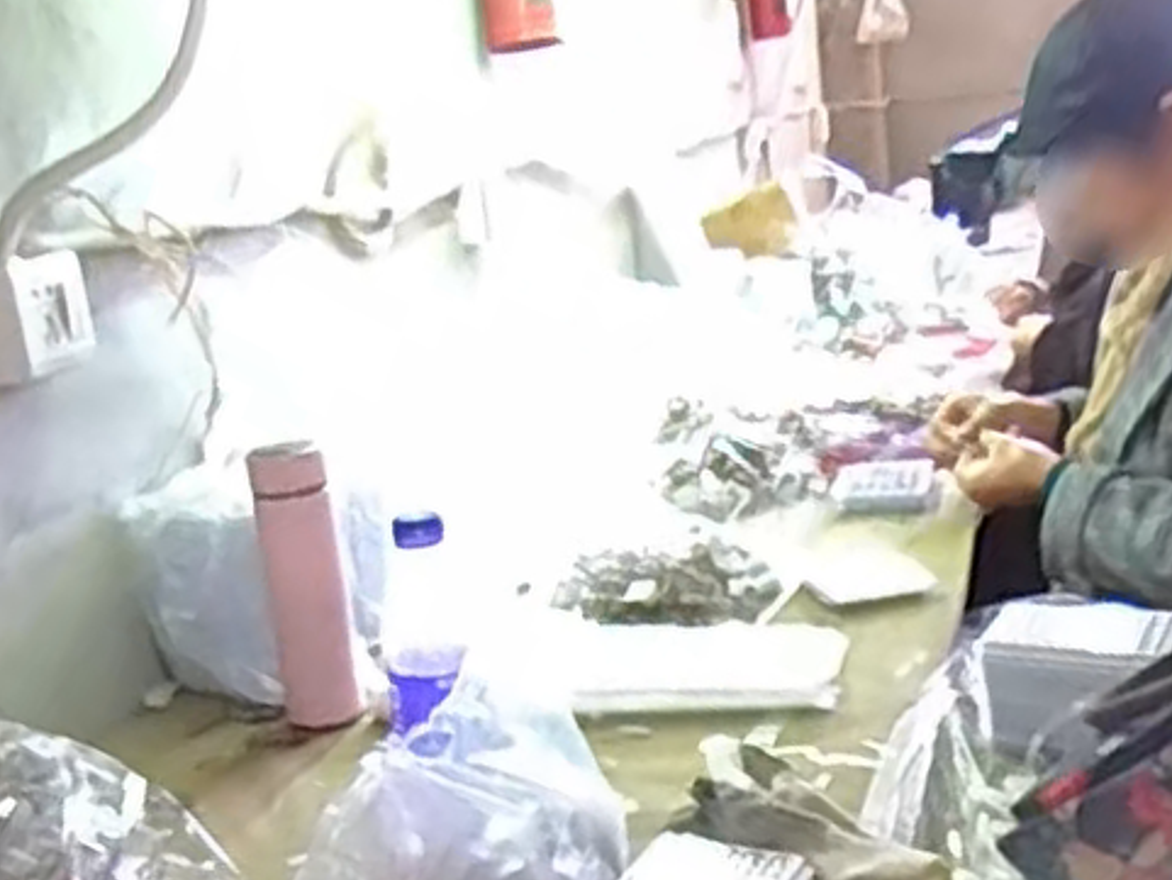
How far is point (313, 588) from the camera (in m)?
1.170
